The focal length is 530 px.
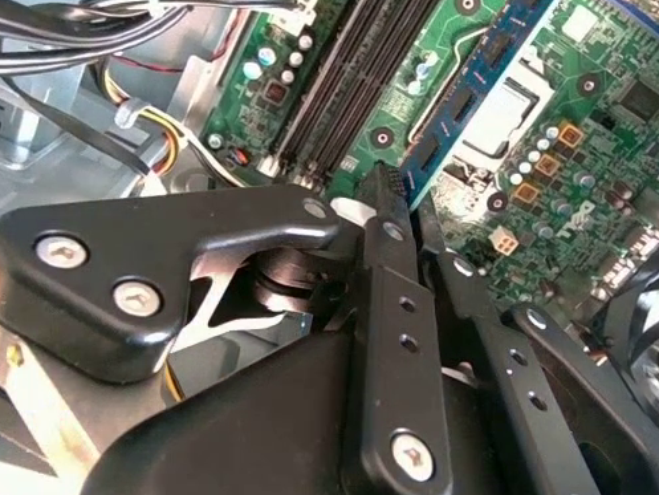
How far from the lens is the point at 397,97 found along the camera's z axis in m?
0.258

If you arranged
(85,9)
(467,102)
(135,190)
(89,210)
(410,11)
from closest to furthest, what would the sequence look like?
(89,210) < (467,102) < (85,9) < (135,190) < (410,11)

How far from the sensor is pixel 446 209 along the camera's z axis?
0.942 ft

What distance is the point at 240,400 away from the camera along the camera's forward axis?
2.83 inches

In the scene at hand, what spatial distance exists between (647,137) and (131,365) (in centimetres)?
28.4

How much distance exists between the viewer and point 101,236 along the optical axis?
0.082 m

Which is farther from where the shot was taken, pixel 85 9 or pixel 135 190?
pixel 135 190

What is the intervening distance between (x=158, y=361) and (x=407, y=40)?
0.209 m

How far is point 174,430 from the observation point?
2.52 inches

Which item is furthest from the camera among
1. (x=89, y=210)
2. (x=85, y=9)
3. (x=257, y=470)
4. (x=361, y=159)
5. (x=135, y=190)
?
(x=361, y=159)

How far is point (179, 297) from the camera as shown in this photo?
7.8 centimetres

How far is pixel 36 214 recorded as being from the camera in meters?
0.079

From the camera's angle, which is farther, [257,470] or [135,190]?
[135,190]

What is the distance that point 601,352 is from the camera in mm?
275

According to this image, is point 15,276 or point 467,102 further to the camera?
point 467,102

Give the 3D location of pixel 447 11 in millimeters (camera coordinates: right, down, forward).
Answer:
(54, -109, 237)

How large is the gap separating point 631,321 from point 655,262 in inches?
1.23

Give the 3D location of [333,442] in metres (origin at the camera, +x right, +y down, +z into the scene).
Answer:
(0.001, 0.026, 0.072)

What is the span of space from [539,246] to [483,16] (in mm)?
133

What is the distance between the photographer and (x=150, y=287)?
78mm

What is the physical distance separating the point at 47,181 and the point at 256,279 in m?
0.114

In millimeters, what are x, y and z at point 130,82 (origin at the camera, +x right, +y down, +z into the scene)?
(-101, -83, 268)

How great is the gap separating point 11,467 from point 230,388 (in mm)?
169
